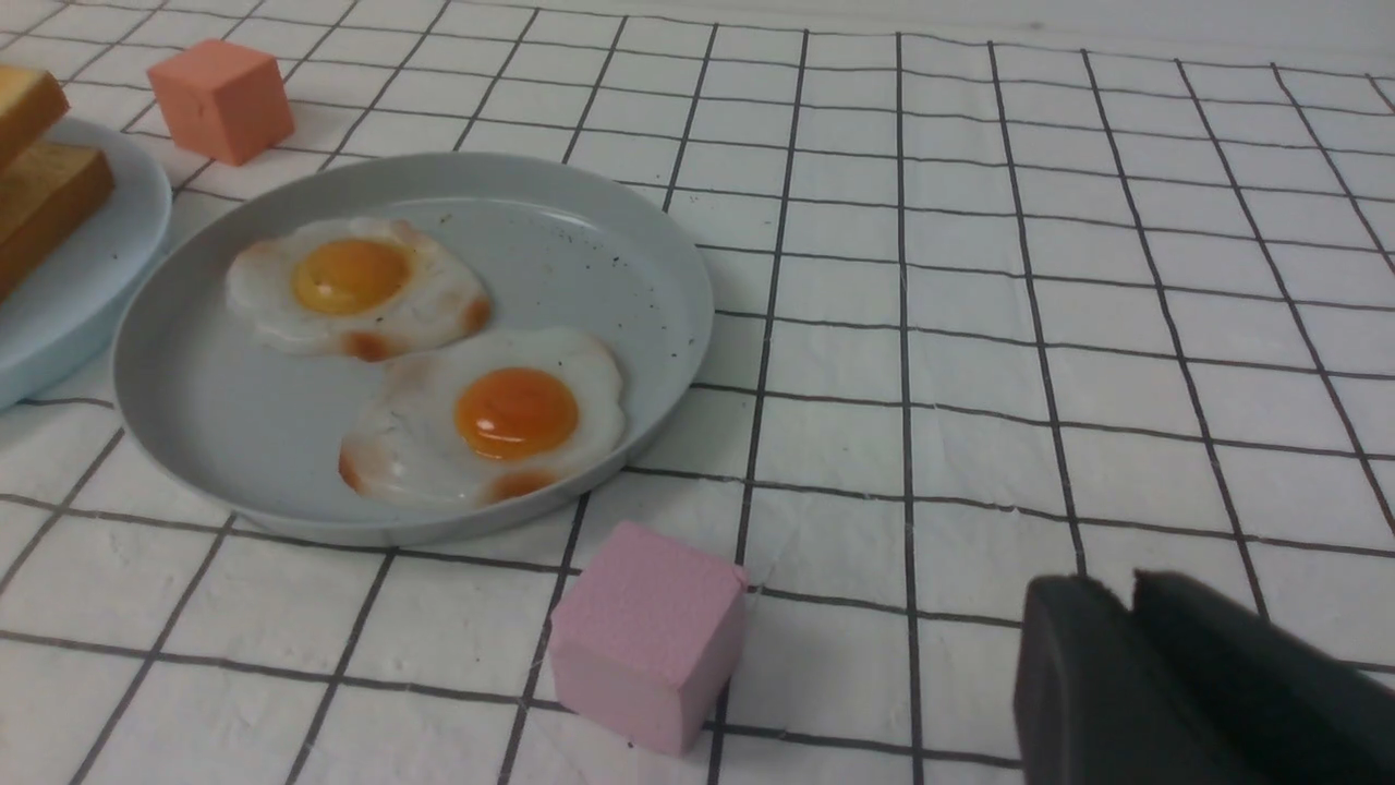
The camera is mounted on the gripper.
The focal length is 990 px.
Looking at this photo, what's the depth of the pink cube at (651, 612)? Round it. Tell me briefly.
The pink cube at (651, 612) sits about 22 cm away.
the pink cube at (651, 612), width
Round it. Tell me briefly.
I'd estimate 5 cm.
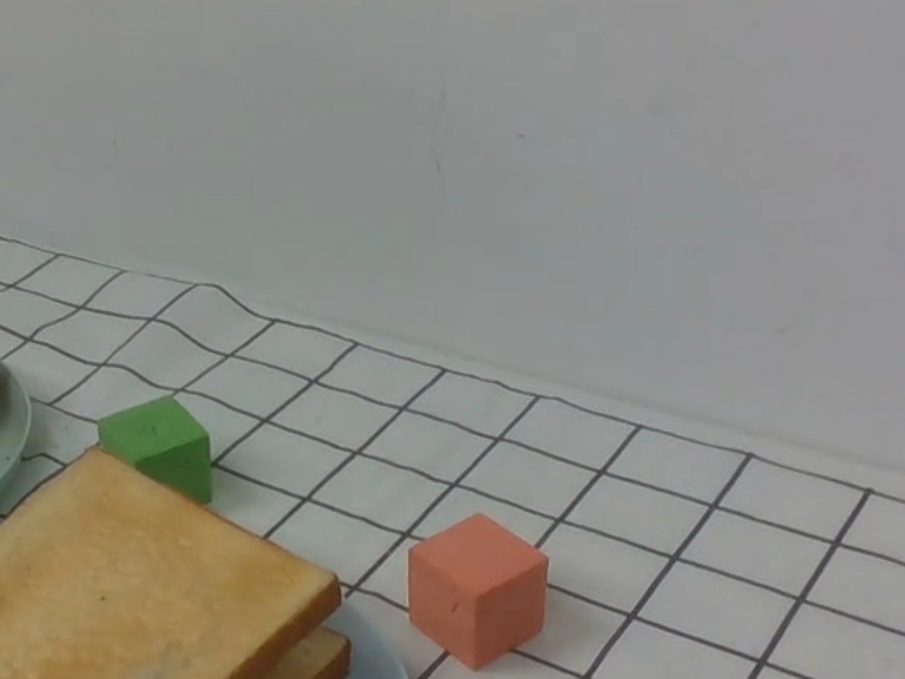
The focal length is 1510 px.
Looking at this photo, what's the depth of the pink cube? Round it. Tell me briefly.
The pink cube sits about 53 cm away.
